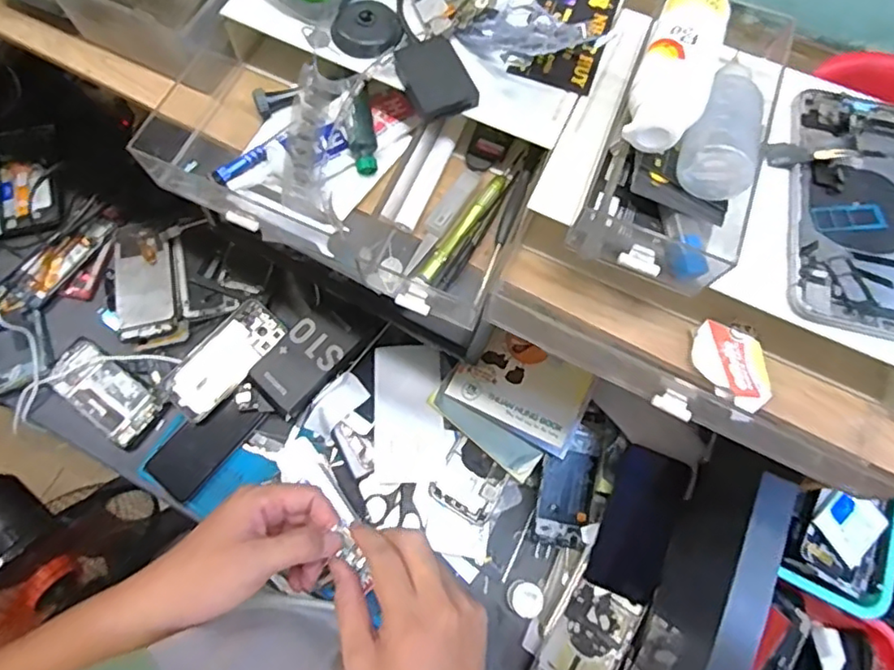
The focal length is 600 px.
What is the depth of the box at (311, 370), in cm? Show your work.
Edge pixels: (341, 320), (266, 400)
Physical span across the view ≈ 13.8 cm
Apparent span = √((341 − 266)² + (400 − 320)²) = 110 px
Distance = focal length × physical span ÷ apparent span = 600 × 13.8 ÷ 110 = 75.3 cm
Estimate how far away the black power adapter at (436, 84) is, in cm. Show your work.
Edge pixels: (412, 39), (455, 115)
Physical span across the view ≈ 5.2 cm
Apparent span = √((455 − 412)² + (115 − 39)²) = 87 px
Distance = focal length × physical span ÷ apparent span = 600 × 5.2 ÷ 87 = 35.9 cm
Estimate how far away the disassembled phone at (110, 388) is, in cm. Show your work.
Edge pixels: (61, 355), (147, 431)
Physical span across the view ≈ 14.5 cm
Apparent span = √((147 − 61)² + (431 − 355)²) = 115 px
Distance = focal length × physical span ÷ apparent span = 600 × 14.5 ÷ 115 = 75.7 cm
